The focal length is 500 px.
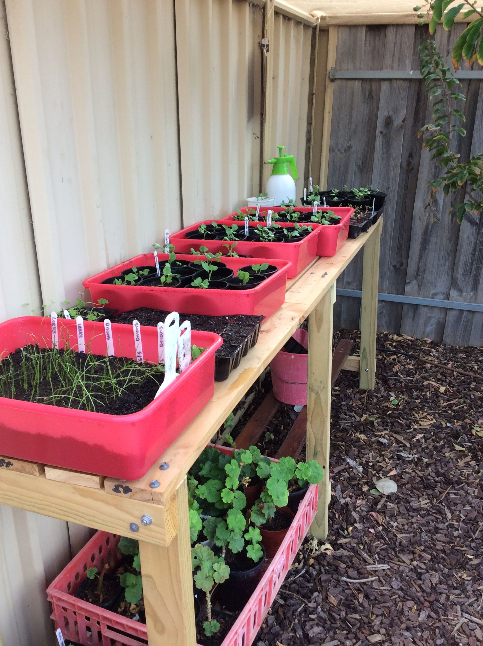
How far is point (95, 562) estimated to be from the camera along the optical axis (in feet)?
4.78

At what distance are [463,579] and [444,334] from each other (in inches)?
83.0

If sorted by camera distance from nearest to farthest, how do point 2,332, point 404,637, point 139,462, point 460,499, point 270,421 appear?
point 139,462
point 2,332
point 404,637
point 460,499
point 270,421

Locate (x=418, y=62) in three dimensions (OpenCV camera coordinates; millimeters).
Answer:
(1070, -1571, 3045)

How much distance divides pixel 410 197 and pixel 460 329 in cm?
101

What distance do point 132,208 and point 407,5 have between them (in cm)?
240

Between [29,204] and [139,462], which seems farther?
[29,204]

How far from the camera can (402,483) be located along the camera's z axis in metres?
2.33

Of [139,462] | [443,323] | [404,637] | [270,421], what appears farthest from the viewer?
[443,323]

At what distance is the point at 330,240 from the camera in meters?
1.88

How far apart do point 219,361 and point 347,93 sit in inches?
112

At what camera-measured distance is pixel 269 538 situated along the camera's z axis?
5.46ft

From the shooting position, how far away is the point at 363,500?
2217 mm

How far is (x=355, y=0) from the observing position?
9.80 ft

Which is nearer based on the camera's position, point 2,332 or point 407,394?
point 2,332

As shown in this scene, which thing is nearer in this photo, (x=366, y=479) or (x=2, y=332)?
(x=2, y=332)

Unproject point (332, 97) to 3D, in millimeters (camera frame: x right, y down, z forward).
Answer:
(592, -1471, 3285)

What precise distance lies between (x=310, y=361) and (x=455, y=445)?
1.25 metres

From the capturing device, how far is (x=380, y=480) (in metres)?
2.34

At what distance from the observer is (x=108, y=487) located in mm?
754

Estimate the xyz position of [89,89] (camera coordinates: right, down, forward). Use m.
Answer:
(-0.41, -0.63, 1.35)

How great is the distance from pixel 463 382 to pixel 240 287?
236 centimetres

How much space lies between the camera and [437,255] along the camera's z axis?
3459mm
